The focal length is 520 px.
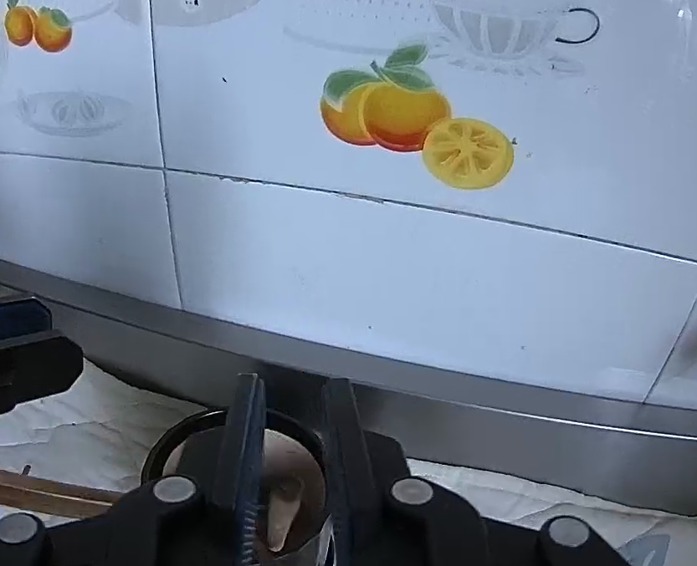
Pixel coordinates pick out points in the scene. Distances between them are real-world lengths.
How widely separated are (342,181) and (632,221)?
15.9 cm

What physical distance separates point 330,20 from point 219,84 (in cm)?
7.2

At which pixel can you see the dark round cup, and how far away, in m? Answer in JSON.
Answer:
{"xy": [299, 558], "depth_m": 0.233}

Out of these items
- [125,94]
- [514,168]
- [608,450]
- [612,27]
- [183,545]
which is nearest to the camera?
[183,545]

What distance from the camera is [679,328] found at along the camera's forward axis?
268 millimetres

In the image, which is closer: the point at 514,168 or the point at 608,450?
the point at 514,168

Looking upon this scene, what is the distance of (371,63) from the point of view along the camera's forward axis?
0.233 metres

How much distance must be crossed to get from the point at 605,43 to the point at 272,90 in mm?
170

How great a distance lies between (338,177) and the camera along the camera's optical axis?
0.271m

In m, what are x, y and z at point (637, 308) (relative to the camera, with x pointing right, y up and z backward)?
(0.170, -0.017, -0.268)

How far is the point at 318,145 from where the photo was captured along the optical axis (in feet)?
0.865

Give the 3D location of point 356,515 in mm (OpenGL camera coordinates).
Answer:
(2, -36, -74)

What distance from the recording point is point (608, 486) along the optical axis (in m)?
0.310

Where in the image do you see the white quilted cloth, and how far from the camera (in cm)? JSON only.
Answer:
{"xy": [661, 548], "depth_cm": 28.7}

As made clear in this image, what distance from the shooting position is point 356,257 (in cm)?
29.7

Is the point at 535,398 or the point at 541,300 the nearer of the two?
the point at 541,300

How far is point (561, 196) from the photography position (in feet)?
0.808

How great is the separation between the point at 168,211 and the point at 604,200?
0.848ft

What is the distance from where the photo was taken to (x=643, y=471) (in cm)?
29.7
